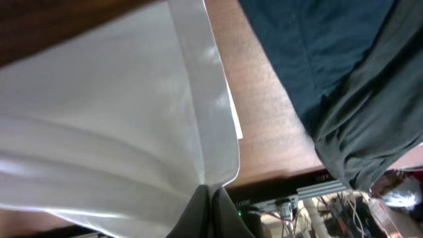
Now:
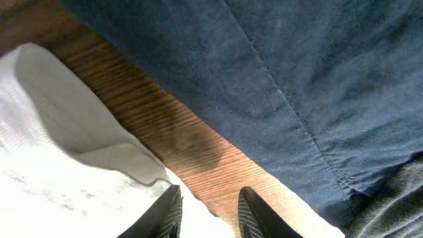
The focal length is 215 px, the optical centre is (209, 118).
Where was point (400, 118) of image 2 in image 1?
[347, 38]
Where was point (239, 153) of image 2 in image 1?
[264, 59]
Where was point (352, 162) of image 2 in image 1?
[324, 70]
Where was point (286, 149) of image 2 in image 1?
[291, 55]
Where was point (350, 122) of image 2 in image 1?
[324, 38]
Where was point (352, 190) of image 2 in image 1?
[323, 95]
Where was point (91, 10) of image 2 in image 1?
out of view
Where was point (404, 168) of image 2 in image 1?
[350, 75]
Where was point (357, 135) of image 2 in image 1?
[327, 48]
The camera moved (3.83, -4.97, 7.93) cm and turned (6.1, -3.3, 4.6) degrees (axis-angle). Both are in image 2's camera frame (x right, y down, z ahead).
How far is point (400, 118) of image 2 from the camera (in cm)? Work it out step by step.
In image 1: (347, 38)
Lens distortion: small
Without the rotation = (347, 38) rotated by (-6.1, 3.3, -4.6) degrees = (354, 49)
Shift in y = 49 - 118 = -69 px
Pixels from centre = 49 - 118 = -69 px
Depth = (focal length · move down - pixels from centre · move ahead) / shift = (215 · (-4.97) - (-69) · 7.93) / (-69) = (-1068.55 - (-547.17)) / (-69) = -521.38 / (-69) = 7.6 cm
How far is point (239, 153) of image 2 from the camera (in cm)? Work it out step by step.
In image 1: (264, 59)
Lens distortion: small
Without the rotation = (264, 59) rotated by (-6.1, 3.3, -4.6) degrees = (272, 78)
Shift in y = 78 - 153 = -75 px
Pixels from centre = 78 - 118 = -40 px
Depth = (focal length · move down - pixels from centre · move ahead) / shift = (215 · (-4.97) - (-40) · 7.93) / (-75) = (-1068.55 - (-317.2)) / (-75) = -751.35 / (-75) = 10.0 cm
